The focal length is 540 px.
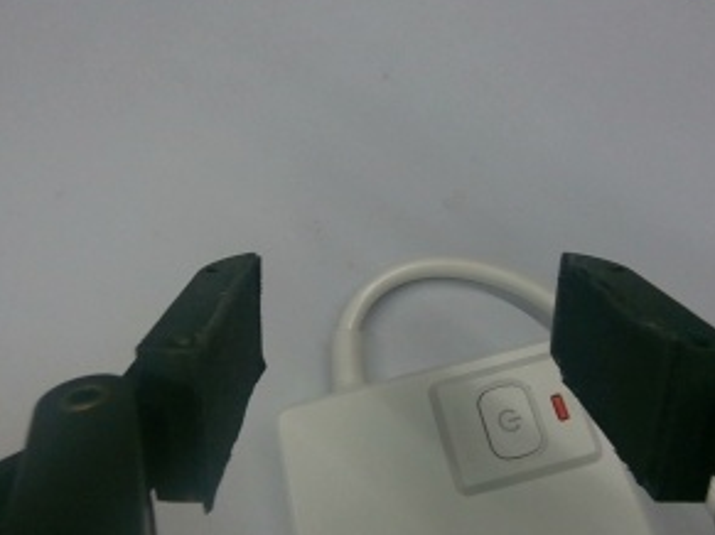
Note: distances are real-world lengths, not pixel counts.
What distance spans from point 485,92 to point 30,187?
18.2 centimetres

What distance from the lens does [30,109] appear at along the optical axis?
8.92 inches

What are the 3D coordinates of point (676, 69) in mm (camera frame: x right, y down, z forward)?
(121, -75, 199)

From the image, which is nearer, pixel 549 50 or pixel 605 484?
pixel 605 484

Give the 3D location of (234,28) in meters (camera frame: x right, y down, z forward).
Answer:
(-0.053, -0.105, 0.231)

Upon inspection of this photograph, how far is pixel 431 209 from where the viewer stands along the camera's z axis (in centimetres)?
18.8

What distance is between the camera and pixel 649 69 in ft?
0.657

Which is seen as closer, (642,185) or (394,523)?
(394,523)

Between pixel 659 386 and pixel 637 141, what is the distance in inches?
5.80

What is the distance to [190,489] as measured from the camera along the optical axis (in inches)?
2.75

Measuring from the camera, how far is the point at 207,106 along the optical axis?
0.709ft

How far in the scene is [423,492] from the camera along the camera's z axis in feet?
0.435

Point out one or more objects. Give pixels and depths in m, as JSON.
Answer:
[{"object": "switch", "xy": [509, 423], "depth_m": 0.135}, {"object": "power strip", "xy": [455, 469], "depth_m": 0.133}]

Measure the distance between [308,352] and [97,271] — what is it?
8.5 cm

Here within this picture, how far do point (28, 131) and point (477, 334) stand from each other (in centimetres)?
20.0

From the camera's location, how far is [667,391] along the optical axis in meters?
0.069

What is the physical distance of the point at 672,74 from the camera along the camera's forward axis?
19.8cm

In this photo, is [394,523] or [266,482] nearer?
[394,523]
